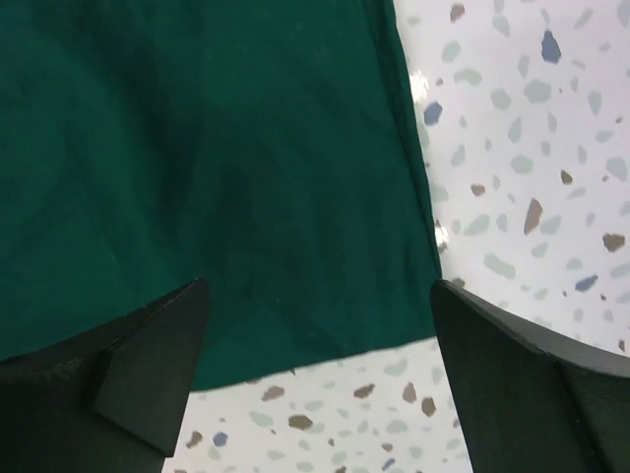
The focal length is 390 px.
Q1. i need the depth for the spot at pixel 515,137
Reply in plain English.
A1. Looks like 276 mm.

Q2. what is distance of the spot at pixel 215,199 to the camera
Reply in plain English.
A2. Looks like 270 mm.

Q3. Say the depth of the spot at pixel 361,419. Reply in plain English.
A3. Somewhere near 338 mm.

